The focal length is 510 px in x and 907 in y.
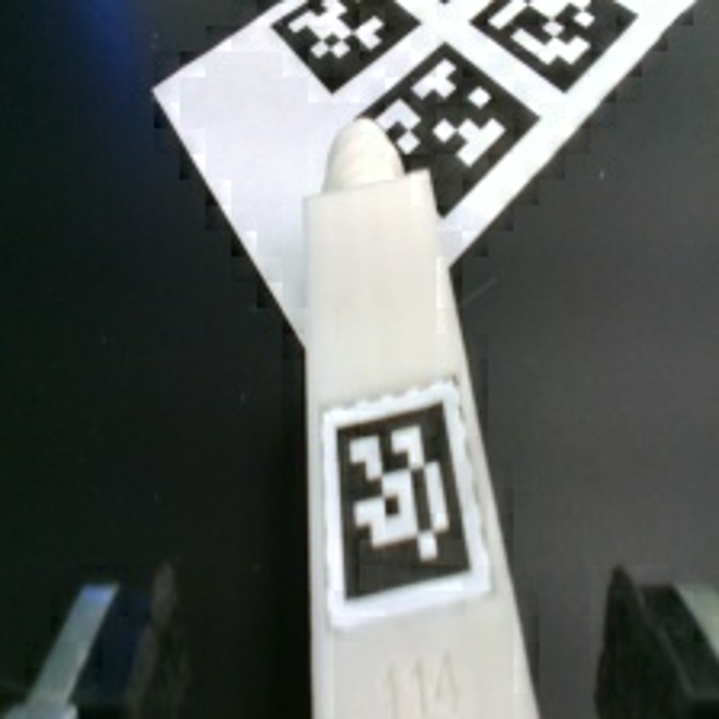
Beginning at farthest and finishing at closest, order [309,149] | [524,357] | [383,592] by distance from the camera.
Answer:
[309,149] → [524,357] → [383,592]

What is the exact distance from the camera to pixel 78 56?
0.23 m

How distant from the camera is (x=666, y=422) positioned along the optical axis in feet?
0.40

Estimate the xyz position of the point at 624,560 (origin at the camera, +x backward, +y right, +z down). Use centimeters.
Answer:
(-10.9, 5.5, 2.5)

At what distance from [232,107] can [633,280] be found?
0.15 meters

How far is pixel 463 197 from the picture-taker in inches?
6.54

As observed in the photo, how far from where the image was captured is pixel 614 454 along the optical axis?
120 millimetres

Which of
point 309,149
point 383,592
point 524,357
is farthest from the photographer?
point 309,149

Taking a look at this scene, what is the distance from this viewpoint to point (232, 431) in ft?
0.44

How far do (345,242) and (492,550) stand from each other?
5.2 cm

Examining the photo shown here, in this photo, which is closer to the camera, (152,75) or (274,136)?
(274,136)

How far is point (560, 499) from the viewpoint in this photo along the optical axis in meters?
0.12

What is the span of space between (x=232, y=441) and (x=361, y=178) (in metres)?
0.05

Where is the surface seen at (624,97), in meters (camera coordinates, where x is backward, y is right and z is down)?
(-0.181, 0.092, -0.051)

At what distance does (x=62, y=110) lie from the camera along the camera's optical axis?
0.21 metres

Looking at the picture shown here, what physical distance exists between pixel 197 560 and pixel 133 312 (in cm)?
6.0

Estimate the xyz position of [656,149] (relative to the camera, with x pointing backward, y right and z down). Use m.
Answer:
(-0.167, 0.096, -0.038)

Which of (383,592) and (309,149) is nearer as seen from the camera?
(383,592)

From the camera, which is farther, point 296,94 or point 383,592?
point 296,94

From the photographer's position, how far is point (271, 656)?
0.11 metres

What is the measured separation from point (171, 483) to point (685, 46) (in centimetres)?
20.0

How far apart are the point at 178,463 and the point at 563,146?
13.5cm

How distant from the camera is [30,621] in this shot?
0.12 m
